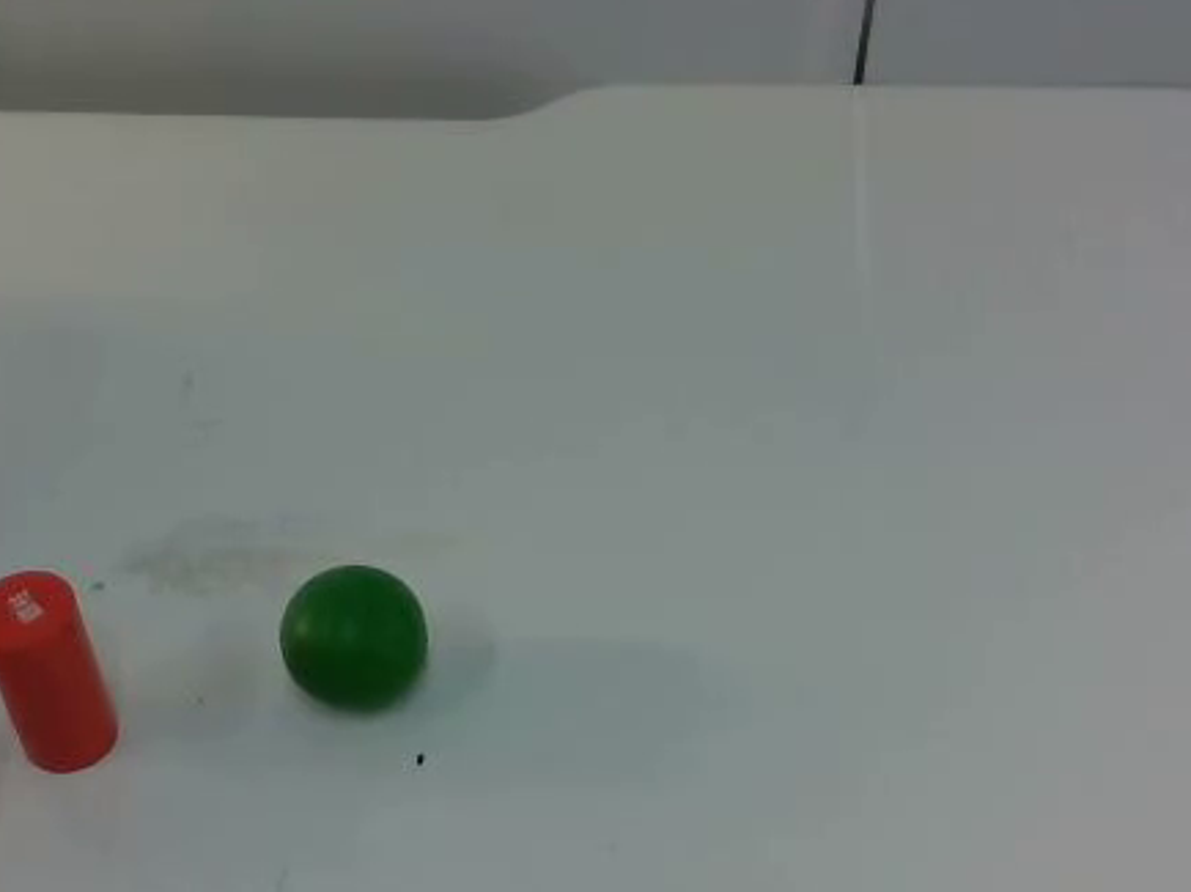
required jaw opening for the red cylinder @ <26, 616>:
0.027 metres
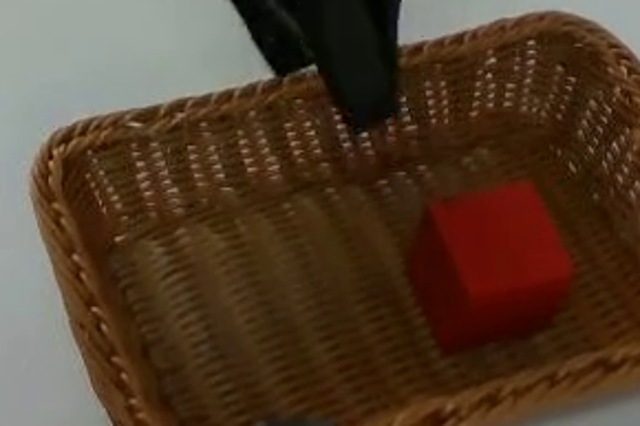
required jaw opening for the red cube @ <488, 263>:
0.070 metres
